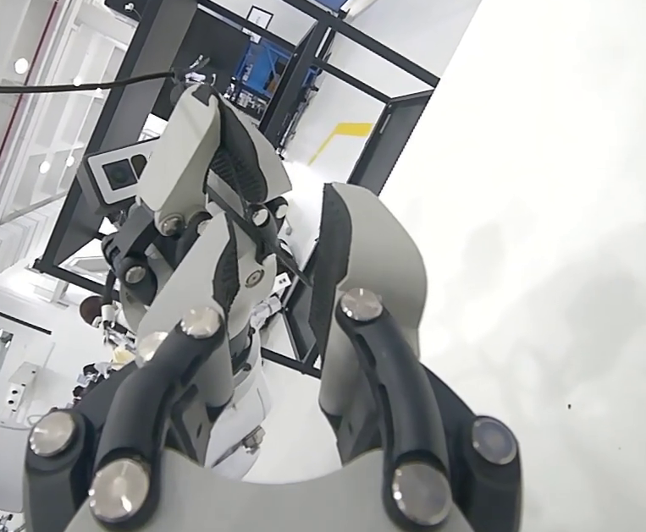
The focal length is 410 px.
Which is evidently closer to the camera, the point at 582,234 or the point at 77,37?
the point at 582,234

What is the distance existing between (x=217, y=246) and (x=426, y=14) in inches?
114.66

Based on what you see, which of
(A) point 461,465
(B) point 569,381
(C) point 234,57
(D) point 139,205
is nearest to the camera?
(A) point 461,465

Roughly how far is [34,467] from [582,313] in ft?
0.914

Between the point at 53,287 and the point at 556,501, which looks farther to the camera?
the point at 53,287

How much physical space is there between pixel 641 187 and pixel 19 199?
620.8cm

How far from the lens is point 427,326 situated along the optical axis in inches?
14.98

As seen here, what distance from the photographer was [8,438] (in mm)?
431

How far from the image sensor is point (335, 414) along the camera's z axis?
0.305 ft

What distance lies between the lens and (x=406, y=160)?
52.6 centimetres

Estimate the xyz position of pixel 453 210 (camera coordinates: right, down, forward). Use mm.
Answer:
(126, -51, 407)

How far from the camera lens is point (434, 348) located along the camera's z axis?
1.192ft

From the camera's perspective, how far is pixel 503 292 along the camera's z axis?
321 mm

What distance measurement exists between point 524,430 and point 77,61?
236.51 inches

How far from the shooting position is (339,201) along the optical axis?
0.105m

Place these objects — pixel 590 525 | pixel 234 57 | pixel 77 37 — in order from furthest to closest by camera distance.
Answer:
pixel 77 37, pixel 234 57, pixel 590 525

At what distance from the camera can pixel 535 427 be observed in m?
0.263

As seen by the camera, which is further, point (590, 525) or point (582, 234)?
point (582, 234)

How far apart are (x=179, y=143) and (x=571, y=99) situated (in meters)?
0.323

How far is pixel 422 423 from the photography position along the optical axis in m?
0.072

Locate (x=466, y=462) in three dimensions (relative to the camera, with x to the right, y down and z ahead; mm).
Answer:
(22, 31, 72)

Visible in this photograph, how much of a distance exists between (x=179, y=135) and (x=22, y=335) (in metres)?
5.485

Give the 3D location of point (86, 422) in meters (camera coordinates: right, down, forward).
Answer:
(-0.041, 0.027, 0.072)
